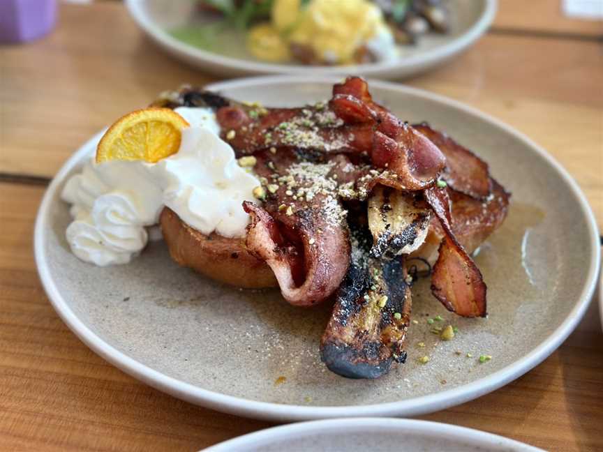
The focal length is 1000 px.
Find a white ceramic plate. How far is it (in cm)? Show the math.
Position in the image: (286, 336)
Edges: (72, 328), (596, 257)
Apparent size = √((596 - 72)² + (328 - 257)²) = 529 px
Physical size ≈ 25.1 cm
Distance from the camera = focal length · physical size / apparent size = 1000 · 25.1 / 529 = 47.4 cm
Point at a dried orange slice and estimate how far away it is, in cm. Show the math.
Position in the image: (142, 136)
Edges: (96, 150), (188, 123)
Apparent size = √((188 - 96)² + (150 - 123)²) = 96 px
Physical size ≈ 4.7 cm
Distance from the camera = focal length · physical size / apparent size = 1000 · 4.7 / 96 = 49.0 cm
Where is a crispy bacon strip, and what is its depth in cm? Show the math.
Position in the image: (301, 225)
Edges: (289, 150), (312, 303)
Apparent size = √((312 - 289)² + (303 - 150)²) = 155 px
Physical size ≈ 7.2 cm
Distance from the camera = focal length · physical size / apparent size = 1000 · 7.2 / 155 = 46.5 cm
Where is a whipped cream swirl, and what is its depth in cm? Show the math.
Position in the image: (158, 187)
Edges: (67, 227), (248, 170)
Apparent size = √((248 - 67)² + (227 - 170)²) = 190 px
Physical size ≈ 9.5 cm
Distance from the camera = focal length · physical size / apparent size = 1000 · 9.5 / 190 = 50.0 cm
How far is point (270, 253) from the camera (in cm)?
45.7
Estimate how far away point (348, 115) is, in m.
0.510
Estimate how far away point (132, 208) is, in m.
0.501
